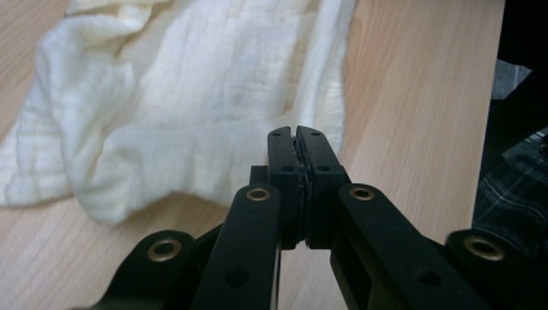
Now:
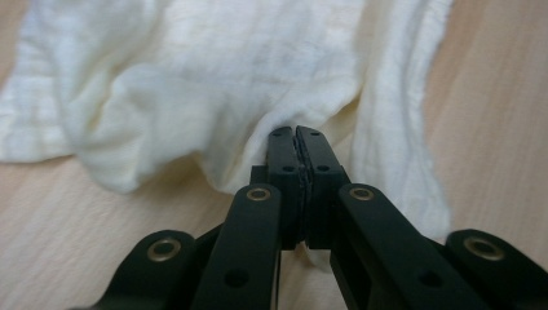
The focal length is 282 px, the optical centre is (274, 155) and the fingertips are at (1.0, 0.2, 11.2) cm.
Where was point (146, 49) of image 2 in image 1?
[126, 110]
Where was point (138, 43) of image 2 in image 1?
[121, 107]
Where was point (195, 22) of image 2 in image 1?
[166, 89]
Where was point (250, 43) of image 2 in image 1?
[208, 95]
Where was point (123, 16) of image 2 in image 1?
[110, 89]
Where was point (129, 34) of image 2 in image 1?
[115, 101]
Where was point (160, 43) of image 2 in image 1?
[138, 105]
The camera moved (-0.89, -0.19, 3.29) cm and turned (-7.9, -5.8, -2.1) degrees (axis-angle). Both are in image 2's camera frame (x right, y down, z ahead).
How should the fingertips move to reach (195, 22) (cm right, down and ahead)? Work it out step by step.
Same point in image 1: (166, 89)
Lens distortion: small
With the camera's turn undone = (166, 89) rotated by (7.9, 5.8, 2.1) degrees = (197, 46)
Shift in y = 46 - 22 = 24 px
Pixels from centre = 46 - 155 = -109 px
Depth = (focal length · move down - pixels from centre · move ahead) / shift = (282 · (-0.19) - (-109) · 3.29) / 24 = (-53.58 - (-358.61)) / 24 = 305.03 / 24 = 12.7 cm
Right of the camera = (x - centre x) · depth / focal length = (195 - 274) · 12.7 / 282 = -3.6 cm
Down from the camera = (y - centre y) · depth / focal length = (22 - 155) · 12.7 / 282 = -6.0 cm
Offset = (right, down, depth) - fingertips = (-3.6, -6.0, 12.7) - (1.0, 0.2, 11.2) = (-4.6, -6.2, 1.5) cm
Would the fingertips close on that exact spot? no
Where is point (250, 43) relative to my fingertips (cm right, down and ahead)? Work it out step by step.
Same point in image 1: (208, 95)
Lens distortion: small
With the camera's turn undone = (208, 95) rotated by (7.9, 5.8, 2.1) degrees = (239, 52)
Shift in x = 239 - 250 = -11 px
Pixels from centre = 239 - 274 = -35 px
Depth = (focal length · move right - pixels from centre · move ahead) / shift = (282 · (-0.89) - (-35) · 3.29) / (-11) = (-250.98 - (-115.15)) / (-11) = -135.83 / (-11) = 12.3 cm
Right of the camera = (x - centre x) · depth / focal length = (250 - 274) · 12.3 / 282 = -1.0 cm
Down from the camera = (y - centre y) · depth / focal length = (43 - 155) · 12.3 / 282 = -4.9 cm
Offset = (right, down, depth) - fingertips = (-1.0, -4.9, 12.3) - (1.0, 0.2, 11.2) = (-2.0, -5.1, 1.1) cm
Would the fingertips close on that exact spot? no
